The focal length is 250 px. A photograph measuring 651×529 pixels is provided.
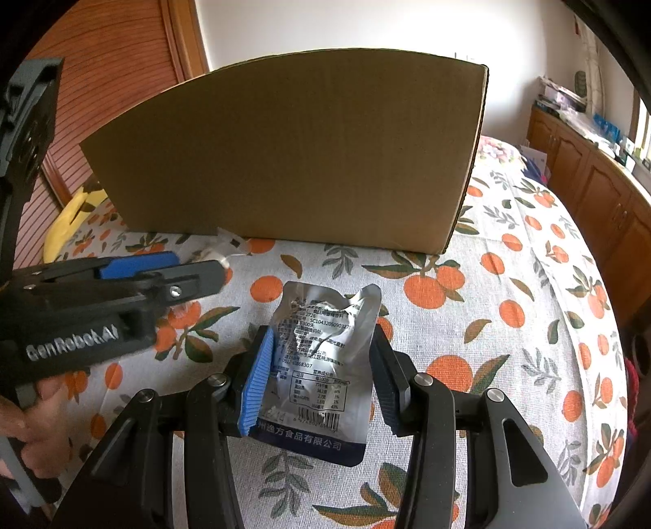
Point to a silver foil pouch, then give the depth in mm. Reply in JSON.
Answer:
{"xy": [321, 358], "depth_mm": 103}

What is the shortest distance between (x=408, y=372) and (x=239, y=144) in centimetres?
13.4

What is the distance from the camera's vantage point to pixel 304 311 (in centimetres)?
11.7

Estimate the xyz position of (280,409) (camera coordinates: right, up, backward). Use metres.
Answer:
(-0.017, -0.060, -0.095)

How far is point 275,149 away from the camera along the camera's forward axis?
0.118 meters

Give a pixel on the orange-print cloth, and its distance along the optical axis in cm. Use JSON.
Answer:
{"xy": [508, 325], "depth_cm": 11.6}

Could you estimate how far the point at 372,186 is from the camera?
12.6cm

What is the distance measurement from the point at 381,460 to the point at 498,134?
7.101ft

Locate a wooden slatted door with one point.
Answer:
(101, 81)

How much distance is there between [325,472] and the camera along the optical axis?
84 mm

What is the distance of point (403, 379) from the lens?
75mm

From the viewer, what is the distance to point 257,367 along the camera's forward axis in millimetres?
85

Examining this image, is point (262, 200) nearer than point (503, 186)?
Yes

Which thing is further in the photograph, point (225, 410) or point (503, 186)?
point (503, 186)

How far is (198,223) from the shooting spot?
0.600ft

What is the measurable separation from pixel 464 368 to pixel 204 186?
190 millimetres

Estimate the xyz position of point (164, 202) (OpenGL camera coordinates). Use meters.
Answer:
(-0.124, 0.054, -0.169)

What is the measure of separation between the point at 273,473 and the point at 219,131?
0.173 m

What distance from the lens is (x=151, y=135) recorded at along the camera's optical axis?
0.382 feet

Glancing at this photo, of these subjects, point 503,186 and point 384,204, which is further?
point 503,186
